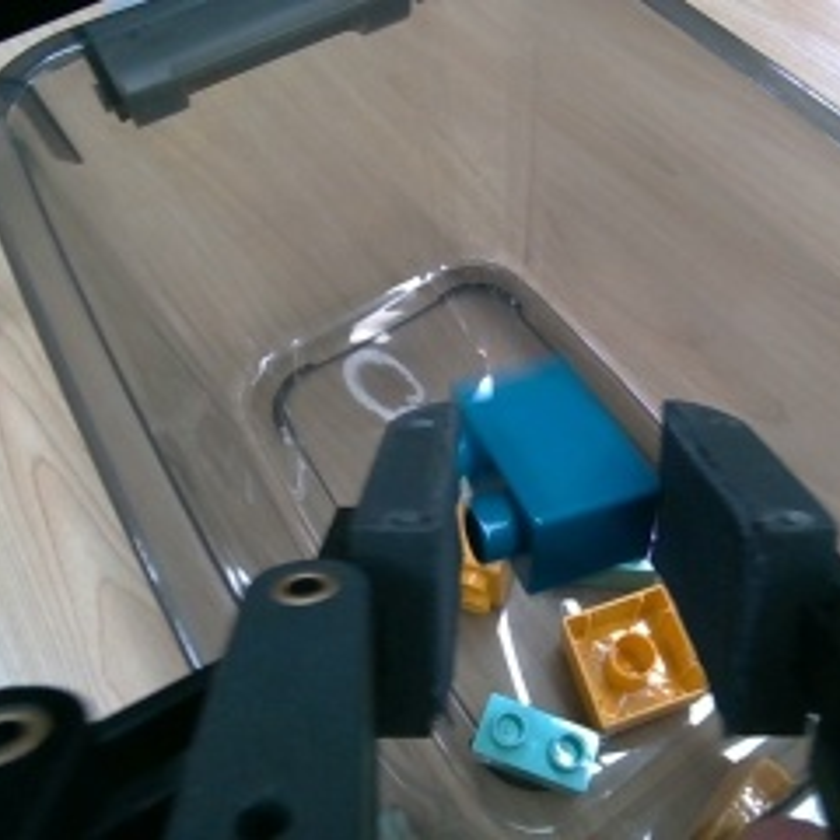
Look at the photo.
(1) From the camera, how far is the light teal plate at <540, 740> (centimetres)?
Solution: 20.4 centimetres
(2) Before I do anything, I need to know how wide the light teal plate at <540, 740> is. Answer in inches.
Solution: 0.8 inches
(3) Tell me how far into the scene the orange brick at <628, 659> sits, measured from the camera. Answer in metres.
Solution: 0.218 metres
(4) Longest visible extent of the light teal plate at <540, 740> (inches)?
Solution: 1.4 inches
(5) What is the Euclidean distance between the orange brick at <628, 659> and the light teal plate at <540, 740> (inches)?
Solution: 1.3 inches
